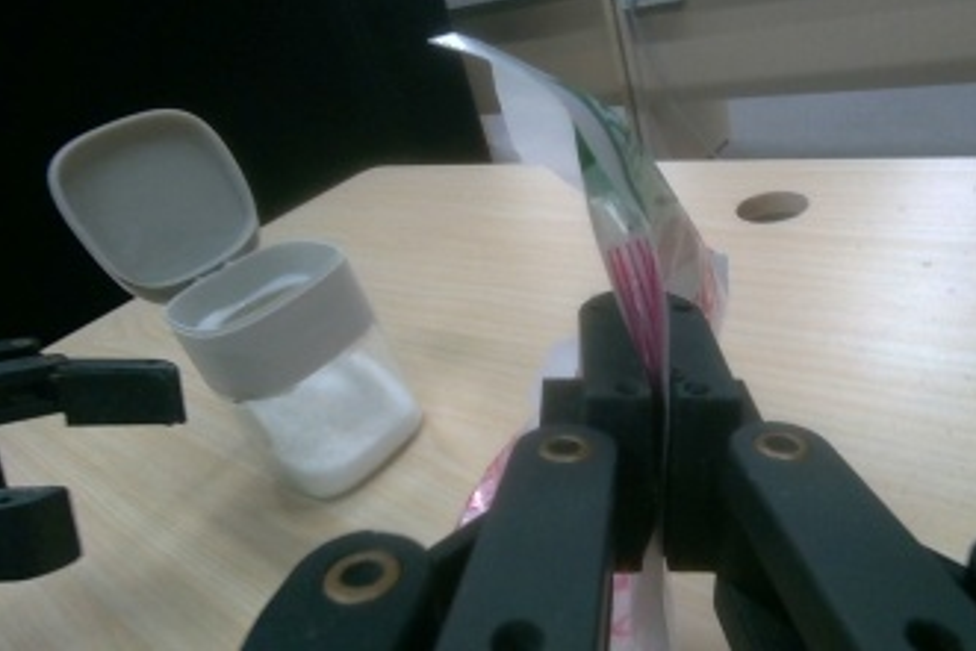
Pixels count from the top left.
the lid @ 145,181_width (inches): 2.9
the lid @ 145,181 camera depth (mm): 294
